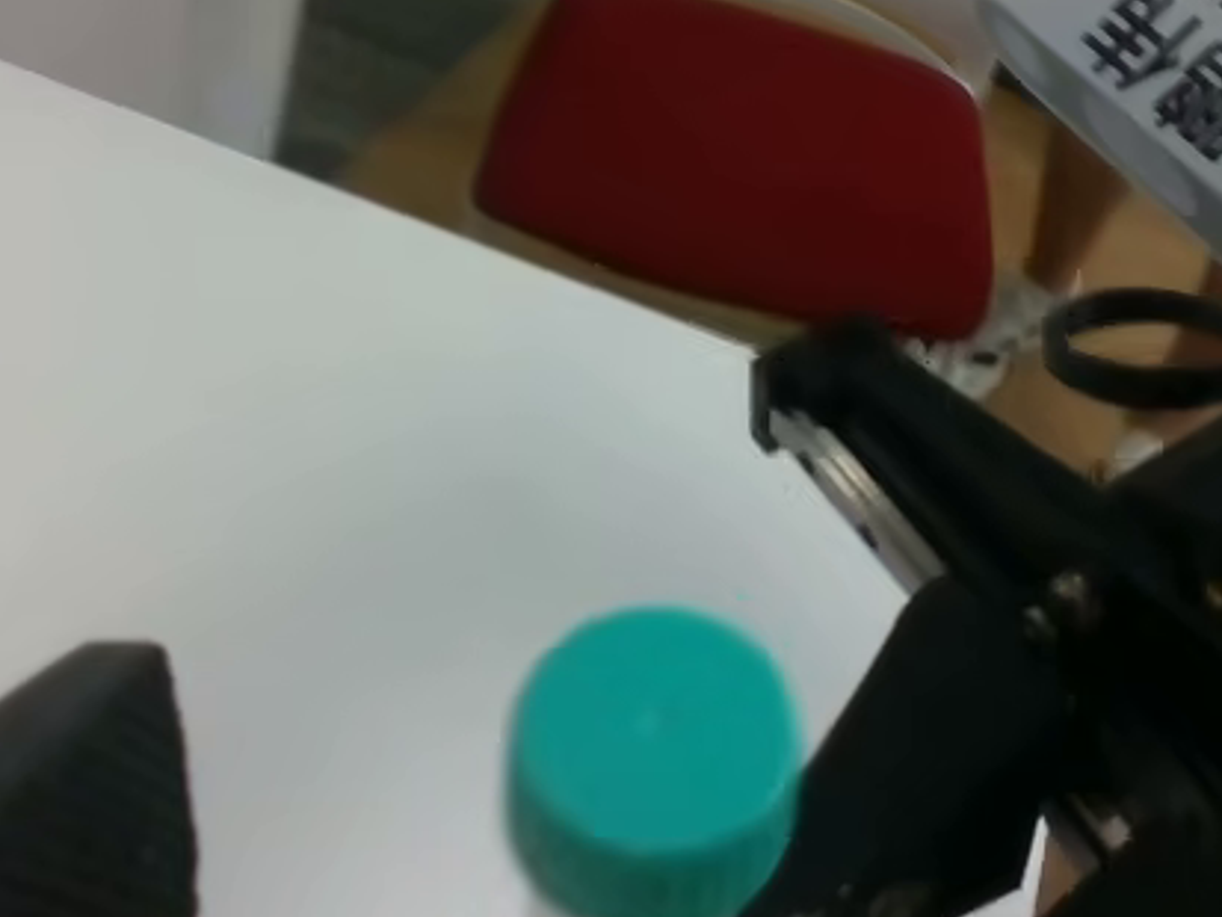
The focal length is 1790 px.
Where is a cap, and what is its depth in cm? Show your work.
Pixel: (655, 746)
Endpoints: (511, 764), (798, 780)
Size in the image = sqrt((798 - 511)^2 + (780 - 764)^2) = 287 px
Actual size ≈ 2.0 cm
Depth = focal length * actual size / size in the image = 1790 * 2.0 / 287 = 12.5 cm
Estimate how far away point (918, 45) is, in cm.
147.3
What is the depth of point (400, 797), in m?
0.502
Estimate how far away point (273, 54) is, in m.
1.457
